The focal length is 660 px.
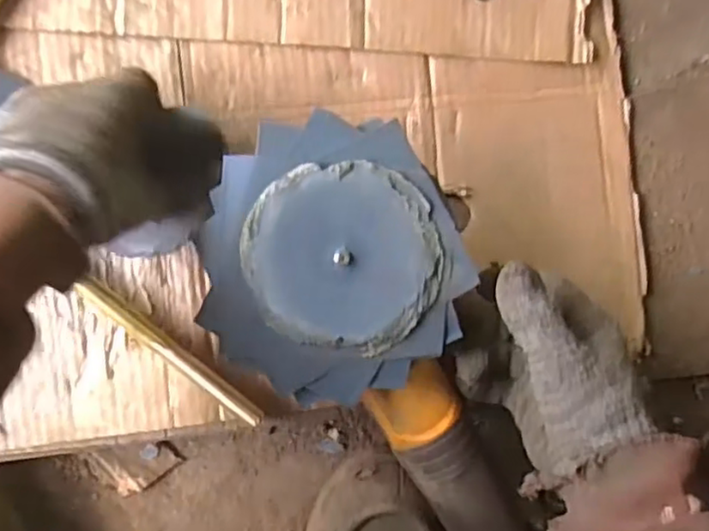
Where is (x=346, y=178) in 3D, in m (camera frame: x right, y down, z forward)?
(-0.005, -0.050, 0.390)

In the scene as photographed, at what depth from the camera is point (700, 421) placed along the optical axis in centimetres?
56.9

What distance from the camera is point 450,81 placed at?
508 mm

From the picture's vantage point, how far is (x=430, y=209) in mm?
405

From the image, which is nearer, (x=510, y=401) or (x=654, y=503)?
(x=654, y=503)

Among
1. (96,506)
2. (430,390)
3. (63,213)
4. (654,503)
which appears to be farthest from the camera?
(96,506)

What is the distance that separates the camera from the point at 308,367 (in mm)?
402

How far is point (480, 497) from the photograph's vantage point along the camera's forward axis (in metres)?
0.45

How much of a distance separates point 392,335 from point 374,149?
4.48 inches

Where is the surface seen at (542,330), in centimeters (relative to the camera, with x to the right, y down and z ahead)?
(10.8, 3.8, 38.9)

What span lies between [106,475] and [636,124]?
496mm

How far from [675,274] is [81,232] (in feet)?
1.47

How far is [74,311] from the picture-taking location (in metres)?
0.46

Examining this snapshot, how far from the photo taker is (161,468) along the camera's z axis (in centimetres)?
50.0

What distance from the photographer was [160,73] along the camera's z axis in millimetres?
469

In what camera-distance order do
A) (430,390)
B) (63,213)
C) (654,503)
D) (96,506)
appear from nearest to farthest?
1. (63,213)
2. (654,503)
3. (430,390)
4. (96,506)

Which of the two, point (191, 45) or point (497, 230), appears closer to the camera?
point (191, 45)

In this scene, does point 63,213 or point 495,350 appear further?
point 495,350

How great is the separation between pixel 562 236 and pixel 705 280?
12.3cm

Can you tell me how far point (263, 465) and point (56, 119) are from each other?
305 mm

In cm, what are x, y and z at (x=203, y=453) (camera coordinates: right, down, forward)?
(-12.0, 14.9, 50.8)

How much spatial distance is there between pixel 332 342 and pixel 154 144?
0.533 ft

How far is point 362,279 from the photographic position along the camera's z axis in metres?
0.40
